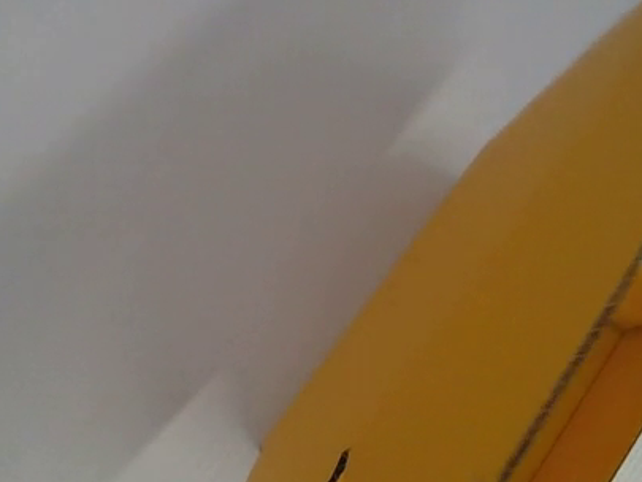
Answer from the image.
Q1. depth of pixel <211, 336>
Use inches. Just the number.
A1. 9.8

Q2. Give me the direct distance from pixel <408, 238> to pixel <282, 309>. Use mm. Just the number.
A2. 66

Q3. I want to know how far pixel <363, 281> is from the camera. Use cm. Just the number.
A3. 27.1

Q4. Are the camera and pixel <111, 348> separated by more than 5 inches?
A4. yes

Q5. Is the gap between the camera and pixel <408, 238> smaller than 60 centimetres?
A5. yes

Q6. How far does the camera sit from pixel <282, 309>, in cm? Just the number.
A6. 26.0

